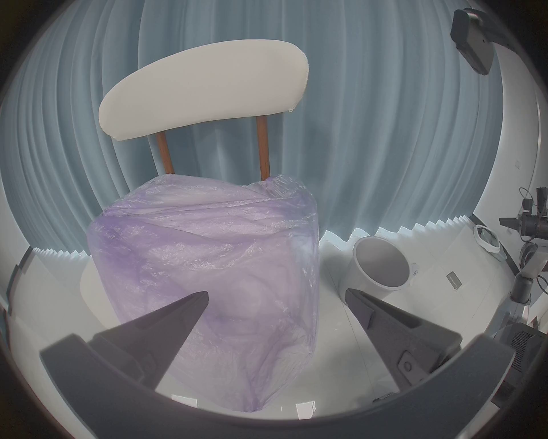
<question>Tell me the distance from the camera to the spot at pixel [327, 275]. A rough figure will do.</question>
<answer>Somewhere near 72 cm.</answer>
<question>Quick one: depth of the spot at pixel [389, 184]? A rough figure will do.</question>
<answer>65 cm, roughly.</answer>
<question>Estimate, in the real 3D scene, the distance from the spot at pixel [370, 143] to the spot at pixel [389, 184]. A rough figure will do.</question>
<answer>My estimate is 28 cm.</answer>
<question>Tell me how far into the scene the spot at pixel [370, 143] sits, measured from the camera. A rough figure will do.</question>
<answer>It's roughly 51 cm from the lens.</answer>
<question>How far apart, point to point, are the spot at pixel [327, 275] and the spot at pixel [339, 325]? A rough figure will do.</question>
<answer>roughly 26 cm</answer>
